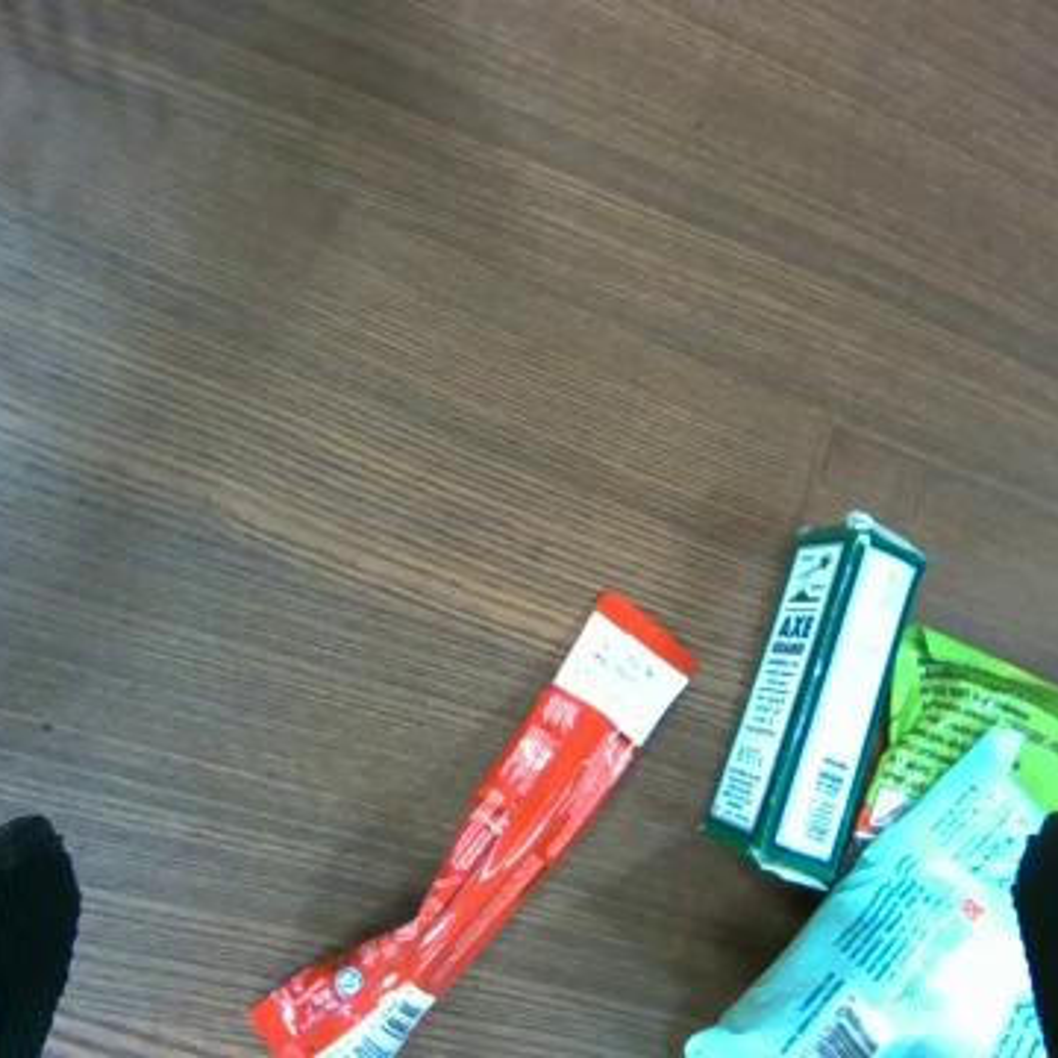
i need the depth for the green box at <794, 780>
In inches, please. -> 9.8 inches
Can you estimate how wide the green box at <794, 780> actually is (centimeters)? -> 3.6 centimeters
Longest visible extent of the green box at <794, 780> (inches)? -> 3.8 inches
